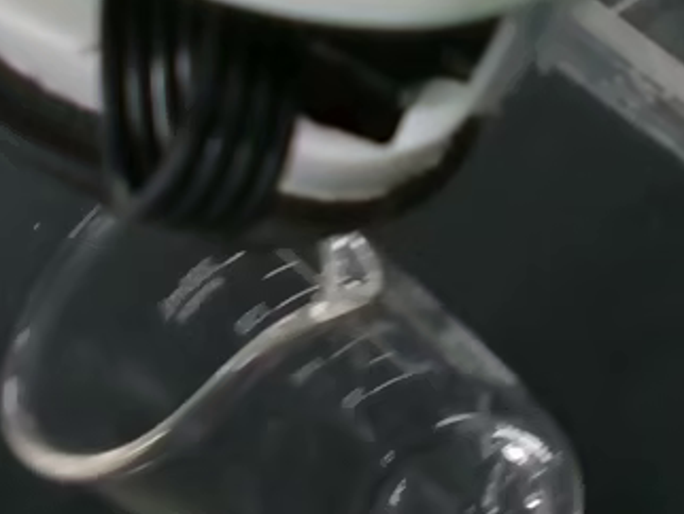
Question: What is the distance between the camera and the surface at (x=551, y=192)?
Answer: 12.8 inches

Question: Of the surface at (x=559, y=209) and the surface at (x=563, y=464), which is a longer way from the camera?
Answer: the surface at (x=559, y=209)

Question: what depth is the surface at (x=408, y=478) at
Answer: 11.7 inches

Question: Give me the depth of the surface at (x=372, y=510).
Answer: 11.8 inches

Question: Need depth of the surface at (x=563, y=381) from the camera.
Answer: 11.4 inches

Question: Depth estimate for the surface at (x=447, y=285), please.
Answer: 12.9 inches

